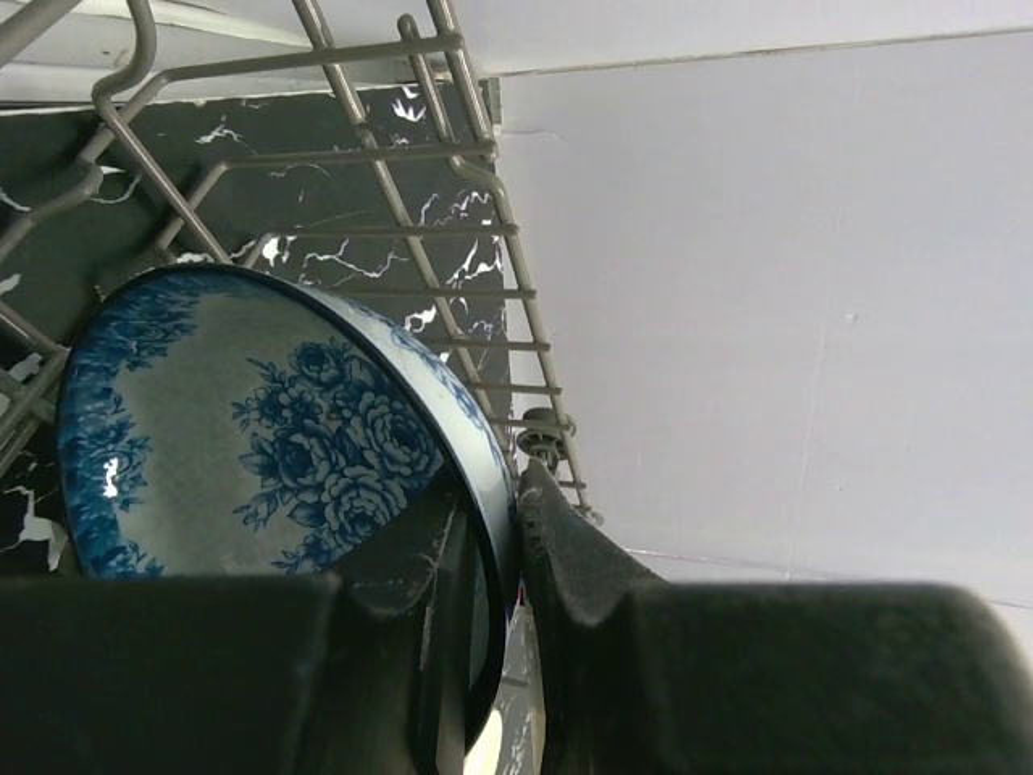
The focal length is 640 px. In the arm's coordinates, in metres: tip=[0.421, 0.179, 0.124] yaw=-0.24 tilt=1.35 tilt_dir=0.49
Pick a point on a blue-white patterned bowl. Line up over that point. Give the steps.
Blue-white patterned bowl: pixel (252, 420)
Going straight down, the gripper lands at: (128, 436)
Error right in the picture ~ -0.011 m, ignoring height (the point only appears right of the landing spot because of the viewpoint)
Error up in the picture ~ 0.011 m
Picture right, in the arm's axes = (cos(yaw), sin(yaw)) = (cos(-0.24), sin(-0.24)) = (0.971, -0.238)
Picture up, in the arm's axes = (-sin(yaw), cos(yaw)) = (0.238, 0.971)
Move = error right * picture right + error up * picture up = -0.011 * (0.971, -0.238) + 0.011 * (0.238, 0.971) = (-0.008, 0.013) m
New position = tip + move = (0.421, 0.179) + (-0.008, 0.013) = (0.413, 0.192) m
Length of the move = sqrt((-0.008)**2 + 0.013**2) = 0.015 m
Lined up before moving (within 0.02 m)? 0.015 < 0.02, so yes
